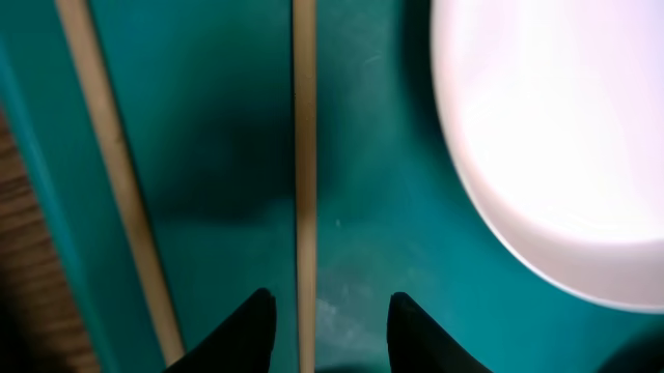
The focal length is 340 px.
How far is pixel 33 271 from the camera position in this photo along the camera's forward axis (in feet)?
0.414

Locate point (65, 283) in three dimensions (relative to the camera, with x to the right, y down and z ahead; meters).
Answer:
(-0.103, 0.037, 0.129)

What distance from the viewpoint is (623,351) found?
0.153m

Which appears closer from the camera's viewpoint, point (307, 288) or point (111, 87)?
point (111, 87)

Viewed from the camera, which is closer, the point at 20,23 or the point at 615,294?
the point at 20,23

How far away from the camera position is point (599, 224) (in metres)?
0.131

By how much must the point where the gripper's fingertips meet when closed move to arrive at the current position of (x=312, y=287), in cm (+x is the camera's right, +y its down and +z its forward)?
(-0.6, 0.6, 3.9)

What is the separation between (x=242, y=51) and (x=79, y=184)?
71mm

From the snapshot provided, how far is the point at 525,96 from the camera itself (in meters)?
0.116

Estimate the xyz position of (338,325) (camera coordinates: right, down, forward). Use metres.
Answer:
(0.003, 0.058, 0.140)

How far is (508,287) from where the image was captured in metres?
0.141

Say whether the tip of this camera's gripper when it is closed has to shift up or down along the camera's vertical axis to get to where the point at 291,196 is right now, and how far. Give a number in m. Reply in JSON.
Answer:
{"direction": "up", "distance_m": 0.030}

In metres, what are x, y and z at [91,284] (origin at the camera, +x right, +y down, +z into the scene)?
(-0.090, 0.037, 0.125)

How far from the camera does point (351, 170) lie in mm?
125

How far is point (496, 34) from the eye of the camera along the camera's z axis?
109 millimetres

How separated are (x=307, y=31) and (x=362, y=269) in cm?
9.0

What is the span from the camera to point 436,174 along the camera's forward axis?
127mm

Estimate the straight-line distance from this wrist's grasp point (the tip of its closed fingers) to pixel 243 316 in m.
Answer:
0.028

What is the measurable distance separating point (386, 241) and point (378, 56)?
0.226ft

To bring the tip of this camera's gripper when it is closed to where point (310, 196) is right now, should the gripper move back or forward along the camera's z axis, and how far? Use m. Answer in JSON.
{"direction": "forward", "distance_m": 0.030}

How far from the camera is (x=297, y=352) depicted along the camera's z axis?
0.142m

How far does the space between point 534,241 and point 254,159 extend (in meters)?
0.107

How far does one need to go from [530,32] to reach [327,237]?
0.100m

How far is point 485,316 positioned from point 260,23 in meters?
0.146
